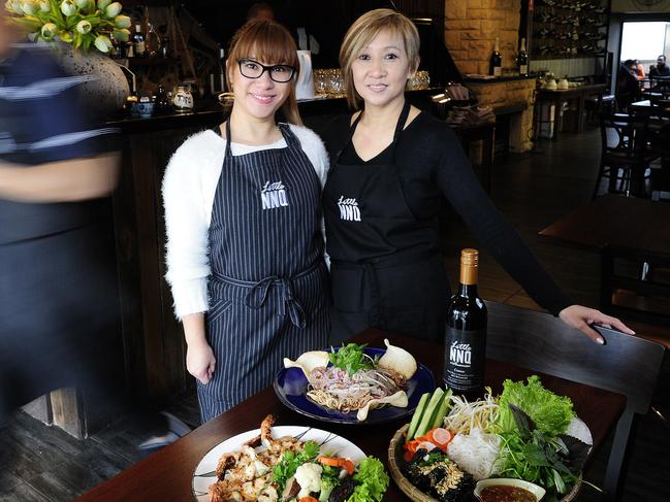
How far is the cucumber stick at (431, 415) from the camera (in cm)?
130.1
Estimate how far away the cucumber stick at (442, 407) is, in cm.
132.7
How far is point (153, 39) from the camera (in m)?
5.219
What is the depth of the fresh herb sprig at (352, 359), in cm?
149.6
